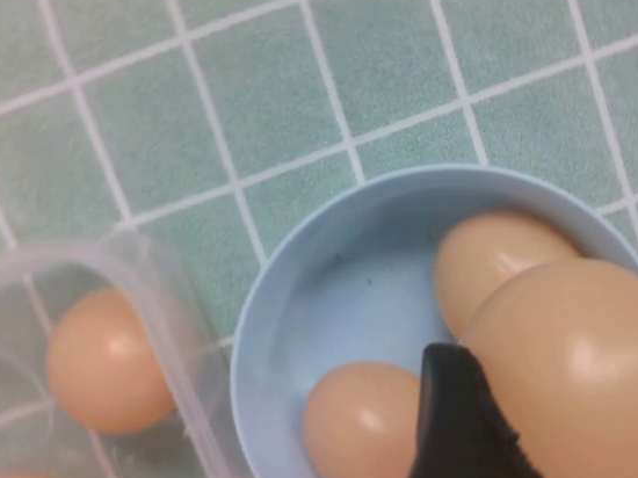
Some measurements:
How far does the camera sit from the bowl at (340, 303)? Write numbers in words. twenty-five centimetres
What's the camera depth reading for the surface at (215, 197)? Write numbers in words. twenty-five centimetres
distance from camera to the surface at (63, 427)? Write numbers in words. twenty-seven centimetres
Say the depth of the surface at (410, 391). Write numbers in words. twenty-one centimetres
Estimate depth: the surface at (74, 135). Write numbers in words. twenty-five centimetres
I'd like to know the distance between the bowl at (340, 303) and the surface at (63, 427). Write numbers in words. twelve centimetres
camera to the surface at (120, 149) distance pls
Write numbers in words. twenty-five centimetres
